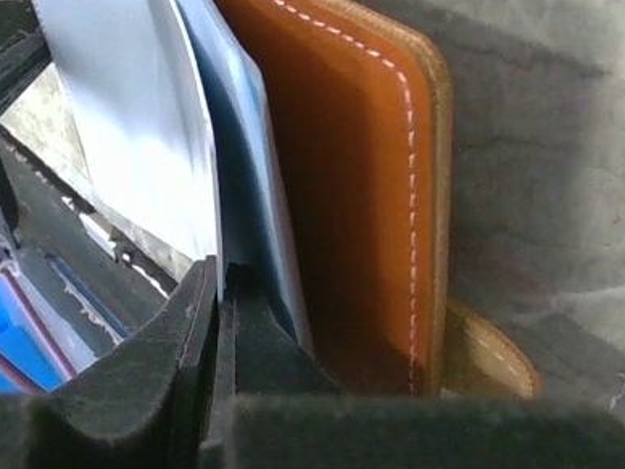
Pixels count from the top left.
Q1. i need the depth for point [215, 66]
Tell me briefly.
A1. About 11.8 cm.

Q2. please estimate depth for point [174, 376]
Tell me briefly.
A2. 8.4 cm.

Q3. Distance from point [215, 66] to point [319, 158]? Tell me briefly.
A3. About 2.4 cm, straight-line.

Q4. At what distance from the camera does point [413, 403] appear? Tell me briefly.
A4. Maybe 3.4 cm.

Q5. How far does point [176, 368] lie from the point of view of this shot? Tell me briefly.
A5. I'd estimate 8.7 cm.

